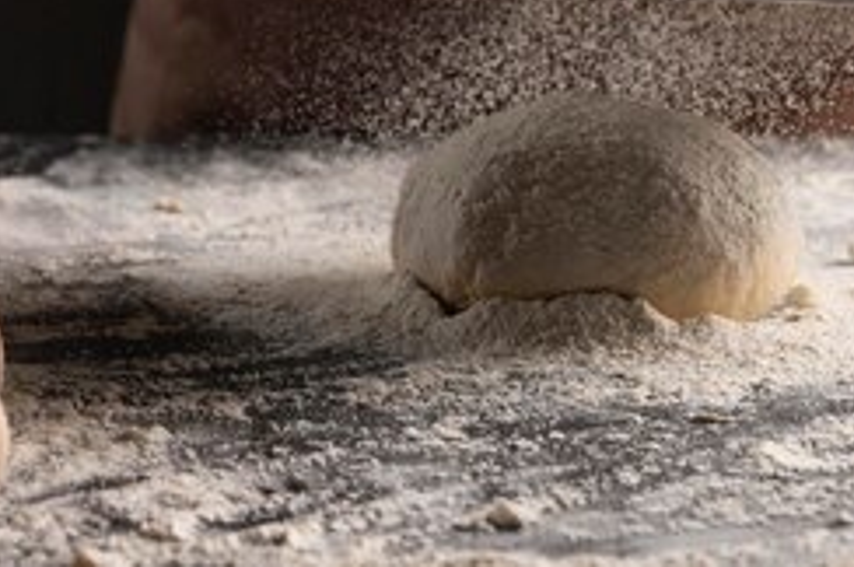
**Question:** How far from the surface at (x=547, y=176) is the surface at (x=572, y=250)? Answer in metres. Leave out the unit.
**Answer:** 0.03

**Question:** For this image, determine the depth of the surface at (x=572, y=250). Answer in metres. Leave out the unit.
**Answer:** 1.41

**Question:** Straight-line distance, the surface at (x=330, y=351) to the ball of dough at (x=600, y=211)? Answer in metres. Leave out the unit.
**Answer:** 0.10

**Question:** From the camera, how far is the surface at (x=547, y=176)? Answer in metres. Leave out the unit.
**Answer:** 1.43

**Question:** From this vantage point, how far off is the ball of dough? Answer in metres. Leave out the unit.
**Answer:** 1.41

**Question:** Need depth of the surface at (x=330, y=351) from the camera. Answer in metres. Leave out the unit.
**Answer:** 1.40

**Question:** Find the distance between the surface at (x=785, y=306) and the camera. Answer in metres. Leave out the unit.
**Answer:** 1.46

